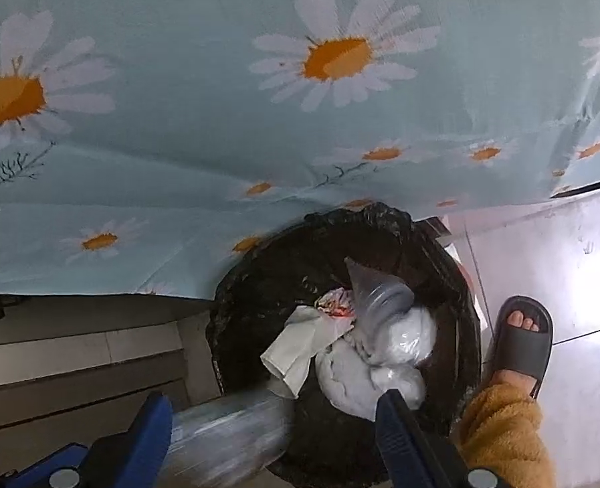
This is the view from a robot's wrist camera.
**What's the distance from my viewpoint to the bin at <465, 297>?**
0.285 m

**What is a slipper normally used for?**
Wearing on the foot indoors

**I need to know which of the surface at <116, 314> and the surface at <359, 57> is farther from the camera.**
the surface at <116, 314>

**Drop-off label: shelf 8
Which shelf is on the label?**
Shelf 8

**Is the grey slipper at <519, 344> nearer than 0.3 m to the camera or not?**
no

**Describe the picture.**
A black-lined bin with some whitish rubbish in it sits beside a light blue daisy-patterned cloth, with a person's slippered foot on the tiled floor to the right.

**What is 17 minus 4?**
13

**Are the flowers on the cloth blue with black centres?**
No, the flowers are white with orange centres.

